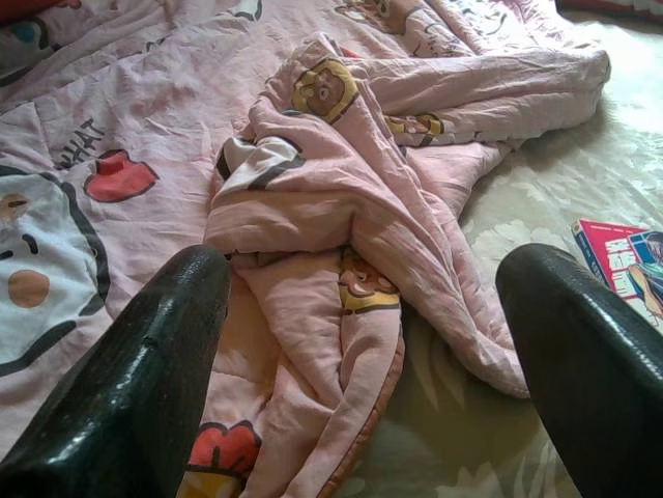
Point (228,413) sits 27 cm from the camera.
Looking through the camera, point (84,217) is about 36 cm away.
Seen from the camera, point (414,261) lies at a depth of 30 cm.
